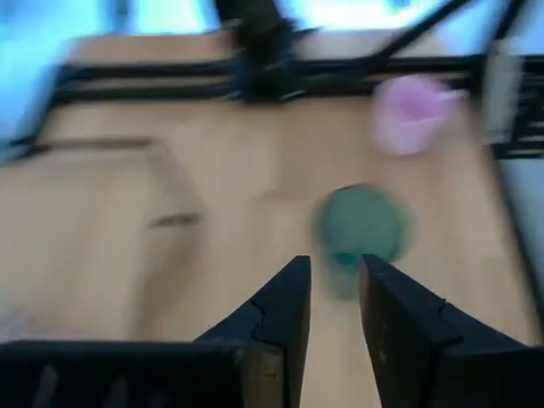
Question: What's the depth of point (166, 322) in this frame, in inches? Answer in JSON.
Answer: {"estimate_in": 19.0}

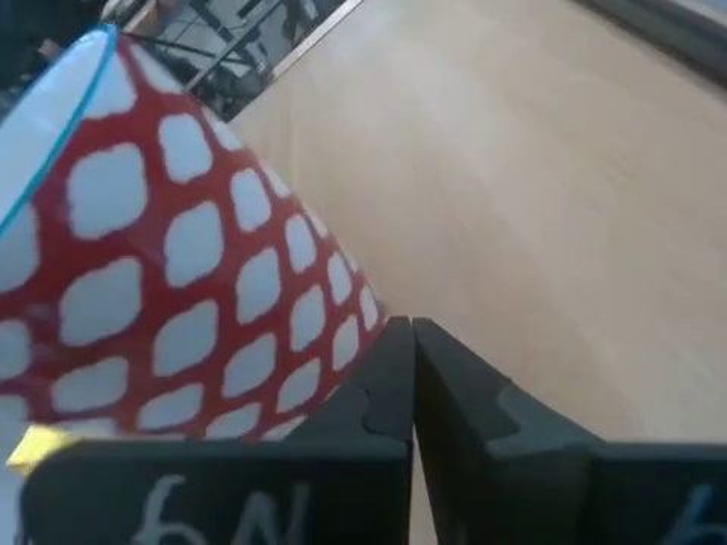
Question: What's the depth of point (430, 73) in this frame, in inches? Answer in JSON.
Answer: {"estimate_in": 8.1}

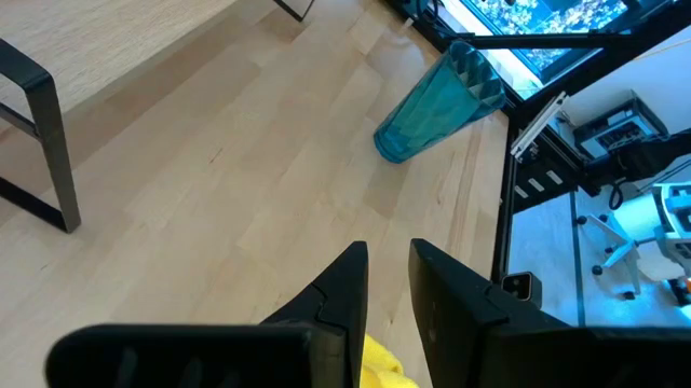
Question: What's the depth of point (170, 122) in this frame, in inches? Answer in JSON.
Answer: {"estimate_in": 13.5}

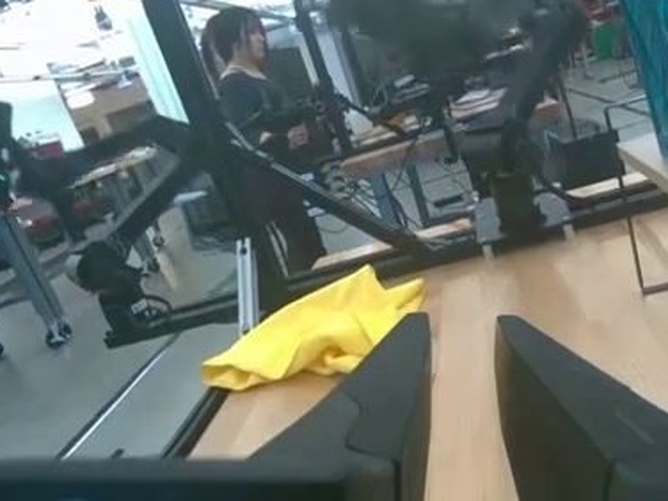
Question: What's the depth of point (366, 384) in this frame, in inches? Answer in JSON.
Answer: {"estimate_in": 3.0}

